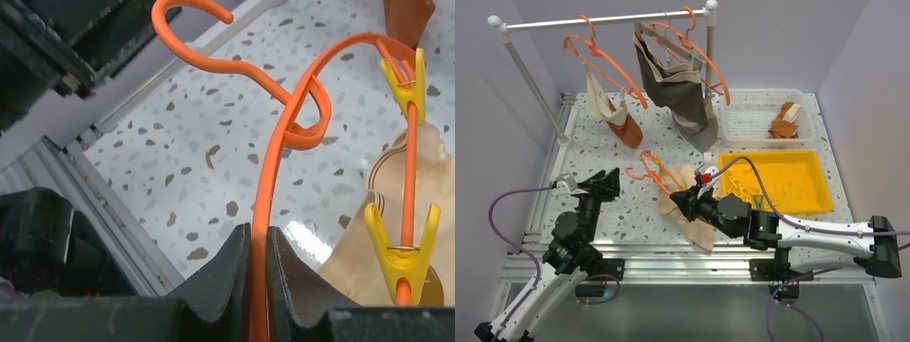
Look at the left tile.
The surface at <309, 81> or the surface at <310, 2>: which one is farther away from the camera? Reply in plain English.
The surface at <310, 2> is the more distant one.
Please give distance of the surface at <126, 192> from the surface at <309, 81>. Reply in plain English.
That's roughly 38.7 cm.
What's the length of the vector from the surface at <94, 115> to the surface at <68, 116>? Reply in plain English.
Close to 4.2 cm.
Camera distance of the surface at <305, 45>? Reply in plain English.
57.2 cm from the camera.
does the surface at <126, 192> sit closer to the lens than the surface at <94, 115> does
(Y/N)
Y
In this picture, how far from the camera is the surface at <68, 116>? Reply in plain English.
Roughly 66.5 cm from the viewpoint.
The surface at <443, 75> is how far from the camera? Reply in plain English.
That's 45.5 cm.
Distance of the surface at <443, 75> relative to the surface at <310, 2>? Reply in plain English.
About 26.6 cm.
